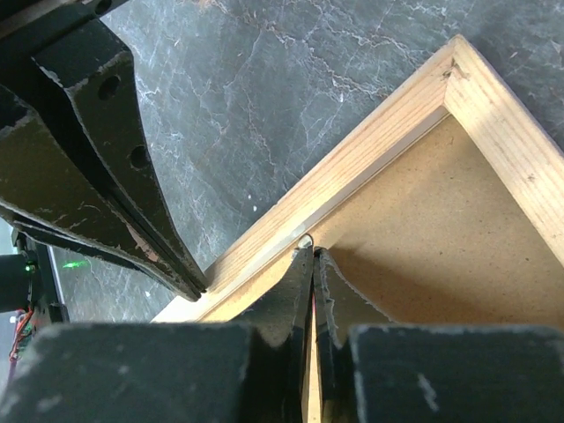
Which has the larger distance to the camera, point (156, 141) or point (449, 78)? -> Point (156, 141)
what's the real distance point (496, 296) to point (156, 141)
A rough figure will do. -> 9 in
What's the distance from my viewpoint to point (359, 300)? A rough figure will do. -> 4 in
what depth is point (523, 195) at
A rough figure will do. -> 4 in
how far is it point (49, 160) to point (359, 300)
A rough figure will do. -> 3 in
